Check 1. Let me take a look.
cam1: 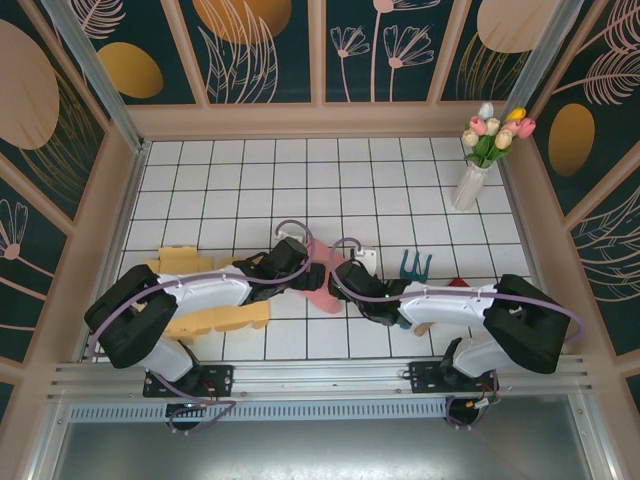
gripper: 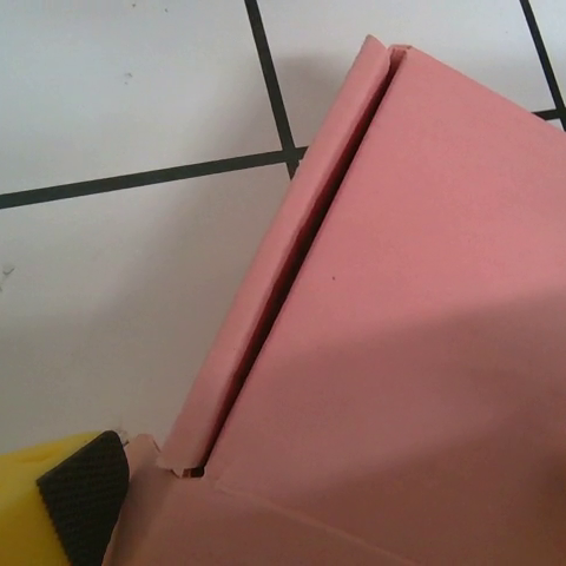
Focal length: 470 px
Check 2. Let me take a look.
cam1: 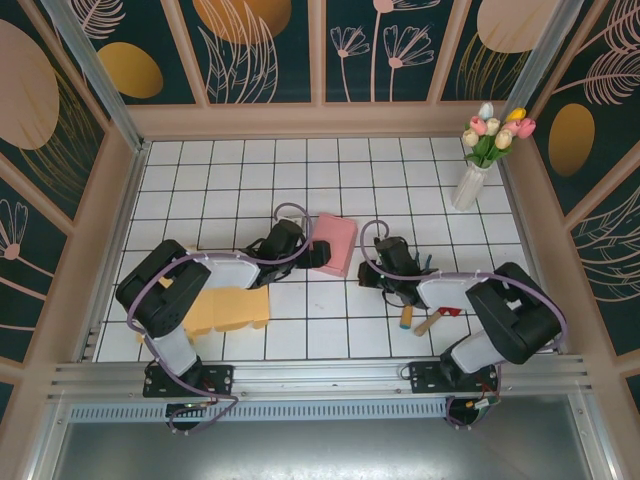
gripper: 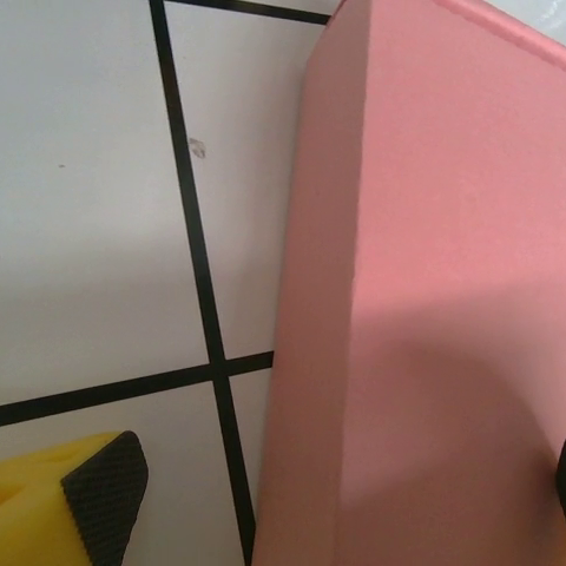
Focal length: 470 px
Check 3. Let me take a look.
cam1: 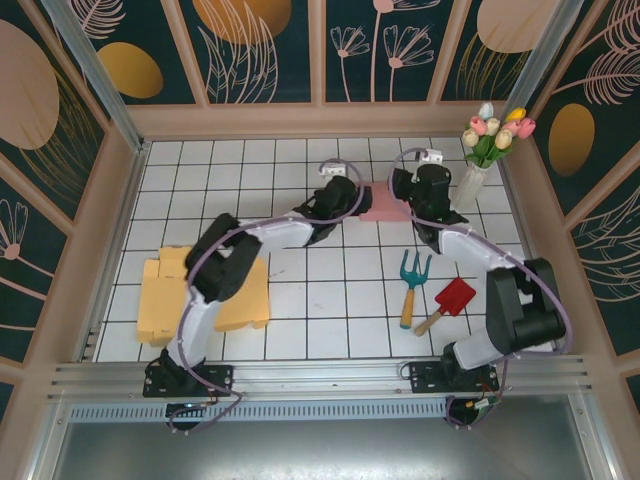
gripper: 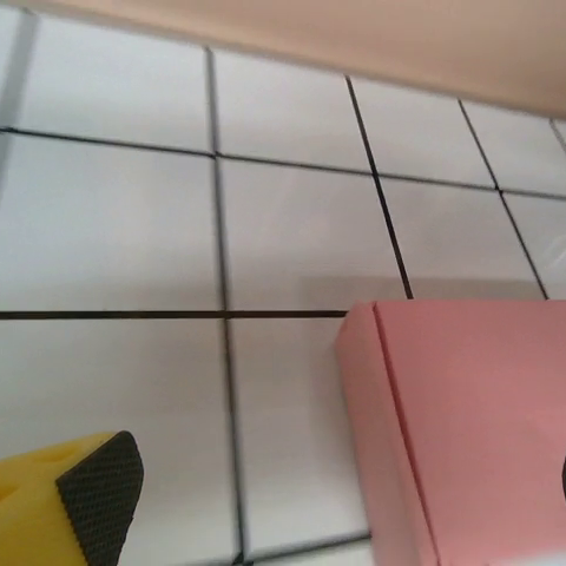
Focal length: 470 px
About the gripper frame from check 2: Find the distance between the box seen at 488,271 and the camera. I'd say 4.1in.
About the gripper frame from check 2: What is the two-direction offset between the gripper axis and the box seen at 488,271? 1.2in to the right and 1.1in up, roughly.
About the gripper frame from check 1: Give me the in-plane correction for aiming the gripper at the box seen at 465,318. 0.9in to the right and 0.9in up, then it's aligned.
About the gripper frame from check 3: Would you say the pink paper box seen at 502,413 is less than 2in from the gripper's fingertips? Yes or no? No.
